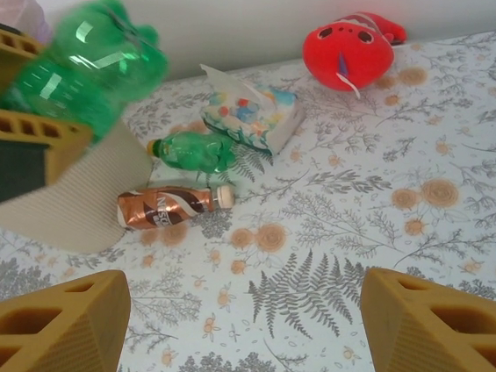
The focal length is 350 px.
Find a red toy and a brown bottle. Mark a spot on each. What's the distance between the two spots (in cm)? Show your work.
Red toy: at (348, 48), depth ≈ 47.4 cm
Brown bottle: at (172, 206), depth ≈ 47.6 cm
Offset in the image plane ≈ 32.6 cm
Depth offset = 47.6 - 47.4 = 0.2 cm
Straight-line distance = √(offset in the image plane² + depth offset²) = √(32.6² + 0.2²) = 32.6 cm
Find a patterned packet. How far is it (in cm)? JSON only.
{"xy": [251, 114], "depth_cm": 50.8}
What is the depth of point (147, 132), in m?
0.652
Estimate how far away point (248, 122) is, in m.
0.509
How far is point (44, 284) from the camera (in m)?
0.532
